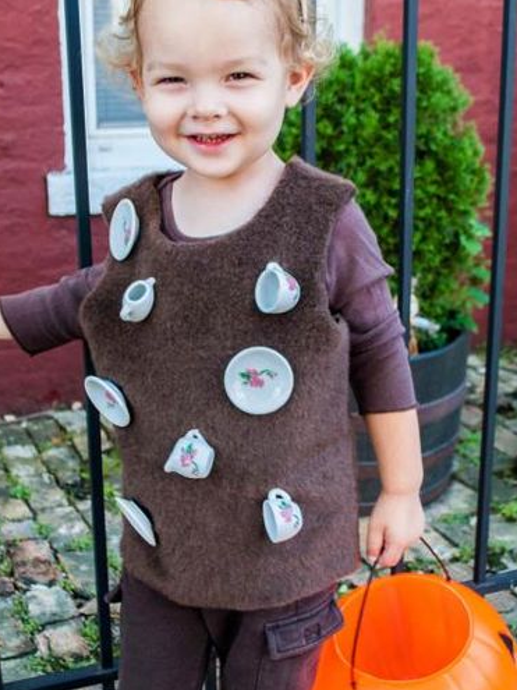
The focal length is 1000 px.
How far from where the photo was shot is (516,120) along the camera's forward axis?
17.1 feet

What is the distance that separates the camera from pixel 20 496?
145 inches

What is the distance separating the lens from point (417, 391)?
3394 mm

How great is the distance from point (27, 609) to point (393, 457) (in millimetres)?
1688

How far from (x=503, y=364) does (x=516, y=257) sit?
0.61 m

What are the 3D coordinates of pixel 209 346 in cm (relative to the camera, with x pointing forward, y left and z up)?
(147, 7, 0)

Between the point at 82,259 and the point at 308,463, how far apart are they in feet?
1.88

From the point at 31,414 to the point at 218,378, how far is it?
3.31 metres

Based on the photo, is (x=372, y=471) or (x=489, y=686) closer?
(x=489, y=686)

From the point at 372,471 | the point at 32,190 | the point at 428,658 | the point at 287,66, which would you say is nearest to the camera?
the point at 287,66

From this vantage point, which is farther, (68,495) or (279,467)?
(68,495)

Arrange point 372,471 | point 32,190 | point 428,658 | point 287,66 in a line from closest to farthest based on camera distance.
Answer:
point 287,66, point 428,658, point 372,471, point 32,190

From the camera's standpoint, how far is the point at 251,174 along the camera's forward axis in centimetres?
152

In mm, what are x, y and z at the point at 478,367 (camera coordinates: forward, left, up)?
(5257, -1149, -116)

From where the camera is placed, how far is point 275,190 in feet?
4.88

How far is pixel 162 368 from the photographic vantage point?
4.92 feet

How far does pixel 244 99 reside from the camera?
1.38m

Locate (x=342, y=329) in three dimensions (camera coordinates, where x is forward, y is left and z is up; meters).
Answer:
(1.50, -0.12, 0.02)

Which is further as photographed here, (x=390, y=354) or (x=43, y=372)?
(x=43, y=372)

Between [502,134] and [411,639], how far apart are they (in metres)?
0.98

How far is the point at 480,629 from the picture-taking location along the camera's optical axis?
1.66 meters

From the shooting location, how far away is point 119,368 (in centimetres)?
155

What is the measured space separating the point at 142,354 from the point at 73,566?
1856 mm
